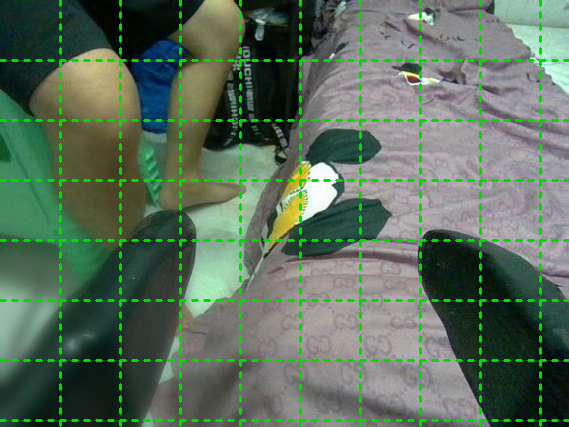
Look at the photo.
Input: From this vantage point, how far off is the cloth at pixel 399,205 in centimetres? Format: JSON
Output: {"estimate_cm": 34.8}
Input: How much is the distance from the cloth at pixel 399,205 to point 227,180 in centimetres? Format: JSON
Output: {"estimate_cm": 81.1}
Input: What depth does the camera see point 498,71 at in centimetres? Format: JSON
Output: {"estimate_cm": 68.3}
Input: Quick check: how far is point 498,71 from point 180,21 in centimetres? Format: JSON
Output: {"estimate_cm": 61.6}
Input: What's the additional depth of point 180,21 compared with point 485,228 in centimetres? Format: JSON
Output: {"estimate_cm": 38.2}
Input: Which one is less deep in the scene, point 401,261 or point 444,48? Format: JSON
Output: {"estimate": "point 401,261"}
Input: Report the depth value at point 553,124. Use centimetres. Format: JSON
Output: {"estimate_cm": 49.3}
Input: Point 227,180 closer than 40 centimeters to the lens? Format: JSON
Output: {"estimate": false}
